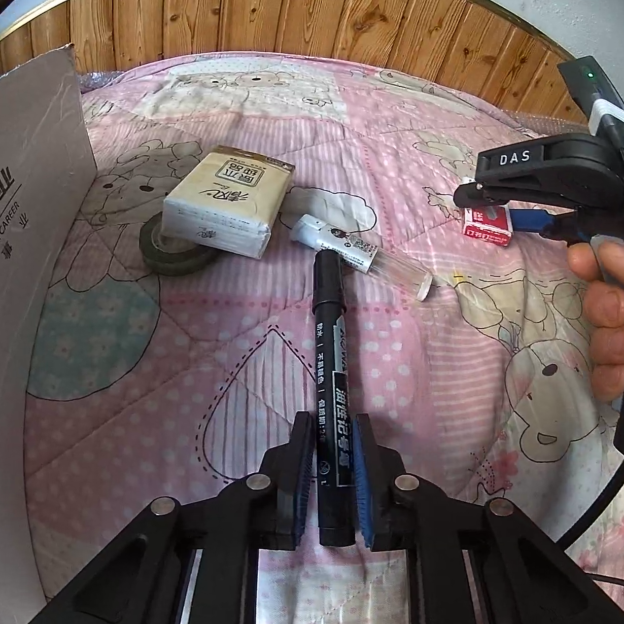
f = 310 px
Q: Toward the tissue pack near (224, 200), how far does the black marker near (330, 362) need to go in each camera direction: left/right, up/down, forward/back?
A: Left by 50 millimeters, up by 75 millimeters, forward by 1 millimeter.
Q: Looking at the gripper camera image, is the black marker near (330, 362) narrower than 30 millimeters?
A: Yep.
